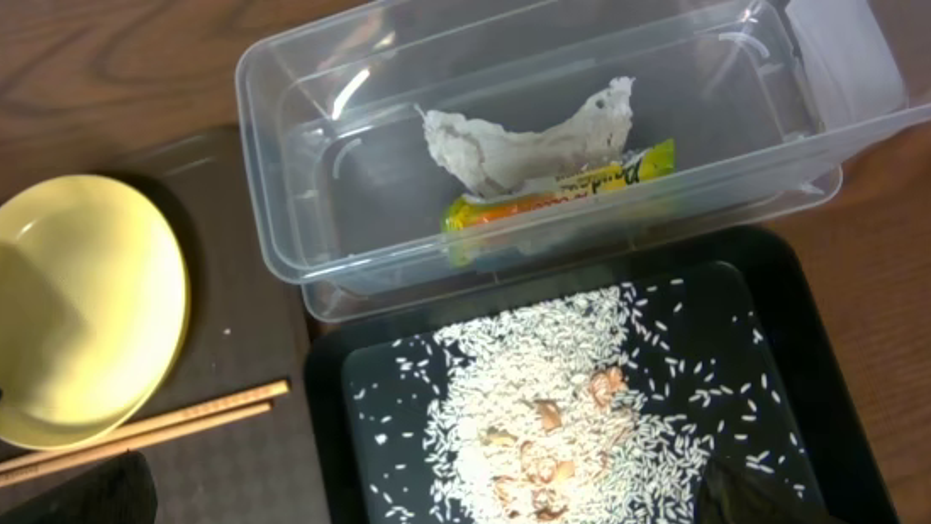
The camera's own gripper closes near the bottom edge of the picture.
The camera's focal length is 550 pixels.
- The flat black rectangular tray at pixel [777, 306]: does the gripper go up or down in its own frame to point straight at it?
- It's down.
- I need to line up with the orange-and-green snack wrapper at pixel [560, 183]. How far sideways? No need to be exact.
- 8cm right.
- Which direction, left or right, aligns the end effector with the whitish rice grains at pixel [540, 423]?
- Easy: right.
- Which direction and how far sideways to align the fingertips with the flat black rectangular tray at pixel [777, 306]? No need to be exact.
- 20cm right.
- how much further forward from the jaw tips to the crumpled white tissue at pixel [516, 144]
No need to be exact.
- Around 27cm to go.
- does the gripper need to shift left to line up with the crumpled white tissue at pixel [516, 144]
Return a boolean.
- false
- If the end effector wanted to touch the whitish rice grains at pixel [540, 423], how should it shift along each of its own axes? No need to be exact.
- It's 7cm right, 13cm down and 19cm forward.
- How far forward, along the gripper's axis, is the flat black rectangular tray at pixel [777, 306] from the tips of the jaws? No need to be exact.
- 21cm forward.
